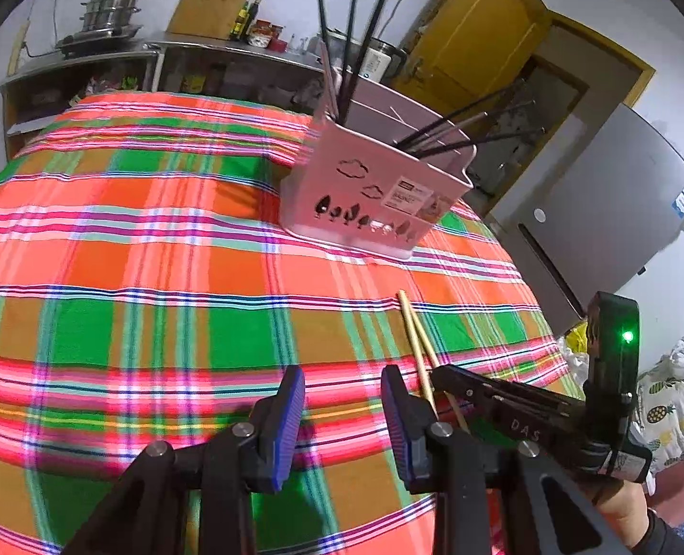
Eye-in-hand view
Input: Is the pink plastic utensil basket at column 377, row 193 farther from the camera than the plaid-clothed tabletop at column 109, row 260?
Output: yes
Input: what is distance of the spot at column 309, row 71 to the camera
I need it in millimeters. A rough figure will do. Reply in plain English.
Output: About 1295 mm from the camera.
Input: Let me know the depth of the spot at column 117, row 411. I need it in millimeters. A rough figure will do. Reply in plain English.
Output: Its depth is about 110 mm.
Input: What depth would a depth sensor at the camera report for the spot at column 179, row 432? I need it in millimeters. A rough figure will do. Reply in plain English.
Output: It's roughly 122 mm from the lens.
